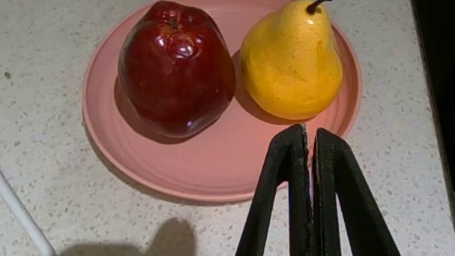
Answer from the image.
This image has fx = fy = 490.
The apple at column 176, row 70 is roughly 7.3 cm across.
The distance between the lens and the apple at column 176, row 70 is 27.9 cm.
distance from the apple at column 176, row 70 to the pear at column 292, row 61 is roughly 7.0 cm
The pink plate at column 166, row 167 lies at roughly 32.3 cm from the camera.
